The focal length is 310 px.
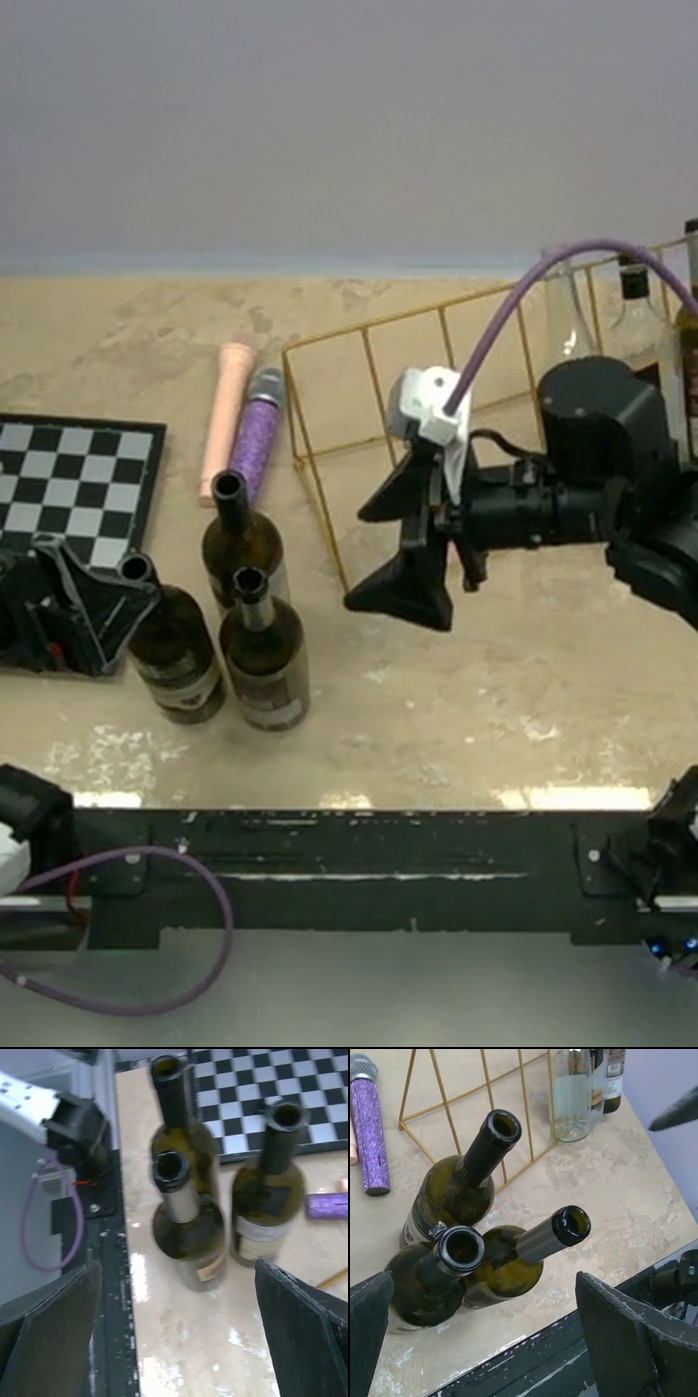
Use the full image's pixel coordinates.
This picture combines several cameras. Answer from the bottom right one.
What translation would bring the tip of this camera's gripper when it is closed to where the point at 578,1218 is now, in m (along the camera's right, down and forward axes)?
(0.059, -0.029, 0.086)

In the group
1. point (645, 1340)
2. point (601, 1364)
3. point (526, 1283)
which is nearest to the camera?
point (645, 1340)

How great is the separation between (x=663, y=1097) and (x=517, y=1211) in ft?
1.800

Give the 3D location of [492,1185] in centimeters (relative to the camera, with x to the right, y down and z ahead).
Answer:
(-3.2, -3.7, 30.8)

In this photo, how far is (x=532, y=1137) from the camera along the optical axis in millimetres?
655

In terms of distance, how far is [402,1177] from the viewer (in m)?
0.483

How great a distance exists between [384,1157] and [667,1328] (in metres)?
0.455

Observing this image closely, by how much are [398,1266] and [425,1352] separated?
21.7cm

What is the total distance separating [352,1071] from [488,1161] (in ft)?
1.211

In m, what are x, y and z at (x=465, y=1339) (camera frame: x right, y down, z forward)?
(-0.085, 0.168, 0.442)

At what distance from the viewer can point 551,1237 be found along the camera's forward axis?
0.763 ft

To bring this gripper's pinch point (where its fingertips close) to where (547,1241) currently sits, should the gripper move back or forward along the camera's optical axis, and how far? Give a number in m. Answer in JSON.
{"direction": "forward", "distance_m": 0.092}

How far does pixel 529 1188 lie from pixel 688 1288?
1.080 ft

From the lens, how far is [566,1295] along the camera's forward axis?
554 mm

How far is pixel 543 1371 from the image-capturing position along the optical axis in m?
0.475

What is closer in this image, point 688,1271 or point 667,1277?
point 688,1271

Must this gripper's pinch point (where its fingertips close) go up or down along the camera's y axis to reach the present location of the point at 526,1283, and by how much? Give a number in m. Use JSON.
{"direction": "down", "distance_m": 0.033}

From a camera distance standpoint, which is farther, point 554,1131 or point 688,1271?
point 554,1131

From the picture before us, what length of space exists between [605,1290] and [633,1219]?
0.634m

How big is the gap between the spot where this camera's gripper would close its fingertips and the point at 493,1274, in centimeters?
14.9

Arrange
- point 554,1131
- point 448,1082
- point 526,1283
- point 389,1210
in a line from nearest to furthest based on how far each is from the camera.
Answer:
point 526,1283
point 389,1210
point 448,1082
point 554,1131

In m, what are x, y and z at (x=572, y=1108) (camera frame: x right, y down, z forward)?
(0.096, -0.229, 0.632)

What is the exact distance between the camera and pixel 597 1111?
27.23 inches

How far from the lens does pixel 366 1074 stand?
0.470 metres

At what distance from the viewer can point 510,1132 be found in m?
0.237

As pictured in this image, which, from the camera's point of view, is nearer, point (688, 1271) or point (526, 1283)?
point (526, 1283)

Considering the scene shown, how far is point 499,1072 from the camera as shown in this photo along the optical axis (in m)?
0.678
